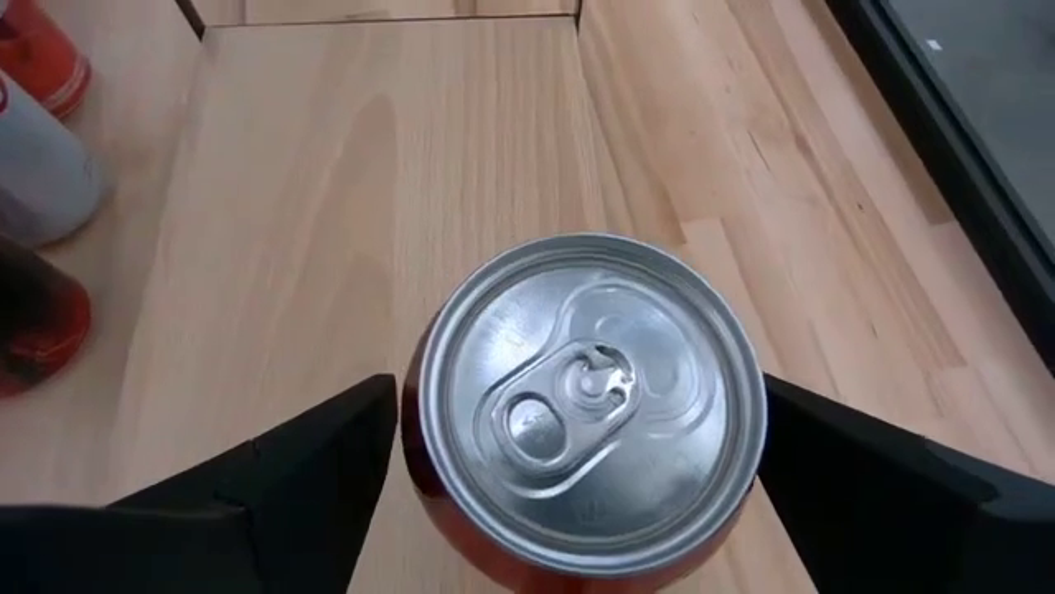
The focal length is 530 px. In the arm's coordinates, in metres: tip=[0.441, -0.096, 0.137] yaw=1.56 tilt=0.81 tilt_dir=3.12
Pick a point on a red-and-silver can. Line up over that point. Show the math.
Red-and-silver can: pixel (584, 393)
Where the gripper would land: (575, 391)
Gap right in the image ≈ -0.002 m
Gap up in the image ≈ -0.008 m
Image right, in the arm's axes = (cos(yaw), sin(yaw)) = (cos(1.56), sin(1.56)) = (0.011, 1.000)
Image up, in the arm's axes = (-sin(yaw), cos(yaw)) = (-1.000, 0.011)
Move = gap right * image right + gap up * image up = -0.002 * (0.011, 1.000) + (-0.008) * (-1.000, 0.011) = (0.008, -0.002) m
Target = tip + move = (0.441, -0.096) + (0.008, -0.002) = (0.449, -0.098) m
Distance to move = sqrt(0.008^2 + (-0.002)^2) = 0.008 m
Lined up before moving (within 0.02 m)? 0.008 < 0.02, so yes
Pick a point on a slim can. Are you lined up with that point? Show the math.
Slim can: pixel (53, 180)
Where the gripper would land: (575, 391)
Gap right in the image ≈ -0.236 m
Gap up in the image ≈ 0.130 m
Image right, in the arm's axes = (cos(yaw), sin(yaw)) = (cos(1.56), sin(1.56)) = (0.011, 1.000)
Image up, in the arm's axes = (-sin(yaw), cos(yaw)) = (-1.000, 0.011)
Move = gap right * image right + gap up * image up = -0.236 * (0.011, 1.000) + 0.130 * (-1.000, 0.011) = (-0.133, -0.235) m
Target = tip + move = (0.441, -0.096) + (-0.133, -0.235) = (0.308, -0.331) m
Distance to move = sqrt((-0.133)^2 + (-0.235)^2) = 0.270 m
Lined up (within 0.02 m)? 0.270 >= 0.02, so no
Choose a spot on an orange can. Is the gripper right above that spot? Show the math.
Orange can: pixel (45, 65)
Where the gripper would land: (575, 391)
Gap right in the image ≈ -0.270 m
Gap up in the image ≈ 0.209 m
Image right, in the arm's axes = (cos(yaw), sin(yaw)) = (cos(1.56), sin(1.56)) = (0.011, 1.000)
Image up, in the arm's axes = (-sin(yaw), cos(yaw)) = (-1.000, 0.011)
Move = gap right * image right + gap up * image up = -0.270 * (0.011, 1.000) + 0.209 * (-1.000, 0.011) = (-0.212, -0.268) m
Target = tip + move = (0.441, -0.096) + (-0.212, -0.268) = (0.229, -0.364) m
Distance to move = sqrt((-0.212)^2 + (-0.268)^2) = 0.342 m
Lined up (within 0.02 m)? 0.342 >= 0.02, so no
